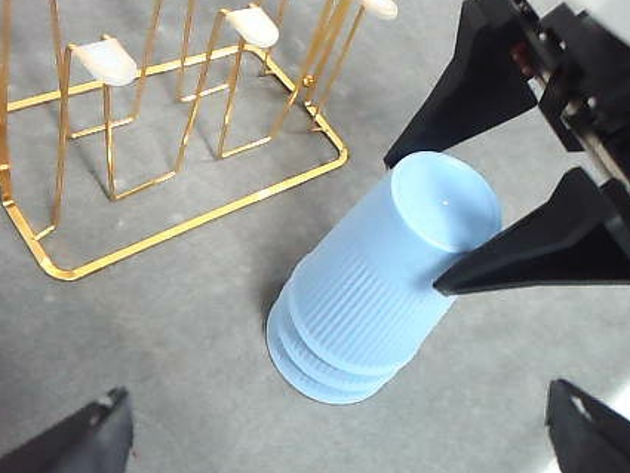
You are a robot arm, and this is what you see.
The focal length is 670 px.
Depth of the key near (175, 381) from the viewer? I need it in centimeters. no key in this image
Where in the image can you see the cupholder? (197, 221)
